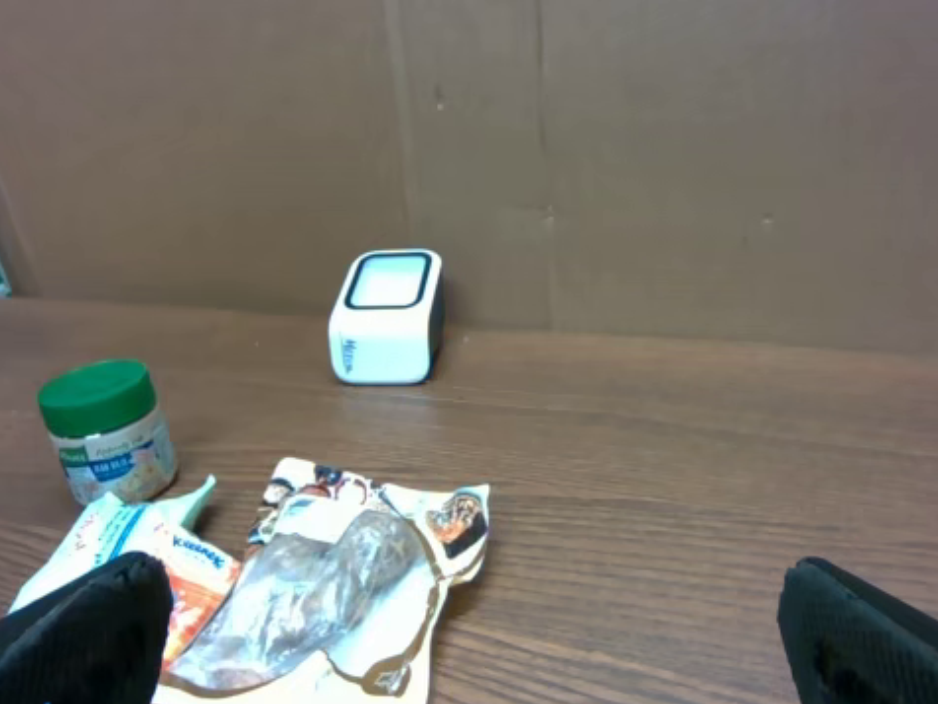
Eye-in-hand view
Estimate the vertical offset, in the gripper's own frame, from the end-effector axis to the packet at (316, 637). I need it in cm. Go 17.4 cm down.
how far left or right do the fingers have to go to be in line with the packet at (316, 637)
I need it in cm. Probably 7.7 cm to the left.
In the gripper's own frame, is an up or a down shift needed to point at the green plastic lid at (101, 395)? It's down.
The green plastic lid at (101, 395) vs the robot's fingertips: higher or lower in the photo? The green plastic lid at (101, 395) is higher in the photo.
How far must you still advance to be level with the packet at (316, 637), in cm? About 14.3 cm along the axis.
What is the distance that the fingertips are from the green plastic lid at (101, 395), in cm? 38.9 cm in a straight line.
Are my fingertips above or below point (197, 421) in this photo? In the photo, the fingertips are below point (197, 421).
